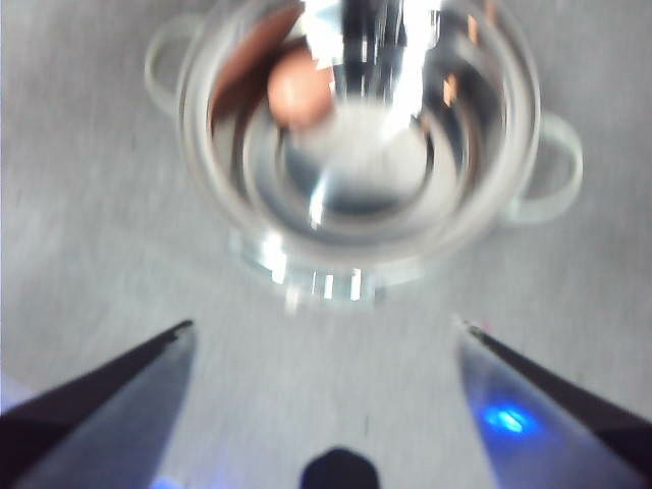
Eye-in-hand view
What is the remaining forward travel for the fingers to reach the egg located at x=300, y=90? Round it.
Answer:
27 cm
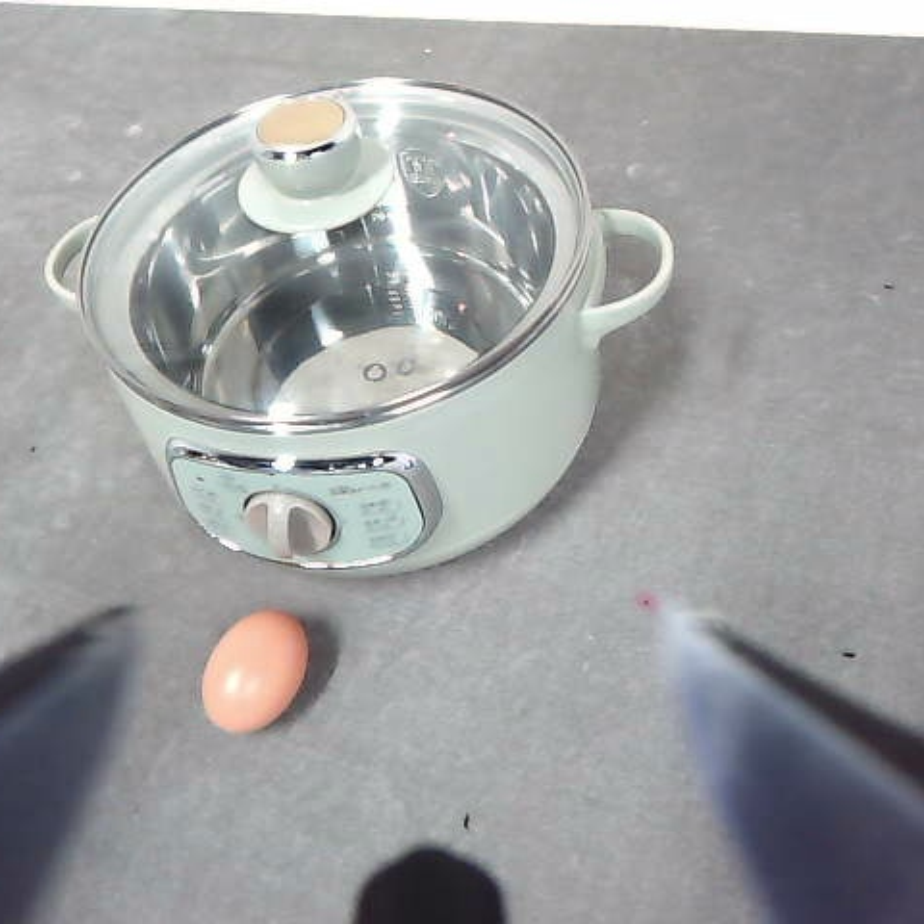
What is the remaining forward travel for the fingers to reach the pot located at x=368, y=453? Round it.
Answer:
21 cm
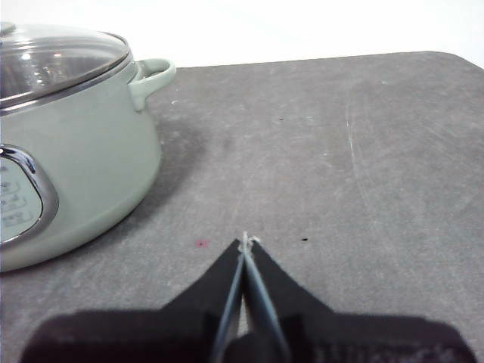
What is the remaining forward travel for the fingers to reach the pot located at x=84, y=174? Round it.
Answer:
12 cm
